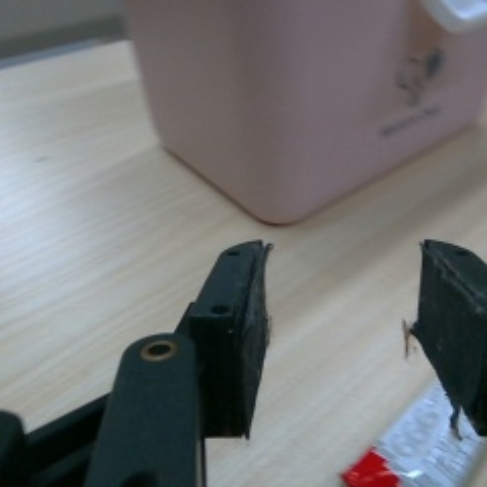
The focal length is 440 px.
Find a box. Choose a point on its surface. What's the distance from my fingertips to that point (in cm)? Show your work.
Where the fingertips would meet: at (345, 273), depth: about 11.4 cm
Box: at (305, 92), depth: about 19.7 cm
Ahead = object depth - fingertip depth = 19.7 - 11.4 = 8.3 cm
Right of the fingertips: about -1.1 cm
Down from the fingertips: about -7.5 cm
Straight-line distance = sqrt(ahead^2 + right^2 + down^2) = sqrt(8.3^2 + (-1.1)^2 + (-7.5)^2) = 11.2 cm
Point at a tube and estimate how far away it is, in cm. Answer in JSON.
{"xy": [447, 431], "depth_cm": 14.3}
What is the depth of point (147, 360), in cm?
6.7
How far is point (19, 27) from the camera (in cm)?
131.1
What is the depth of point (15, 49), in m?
1.332
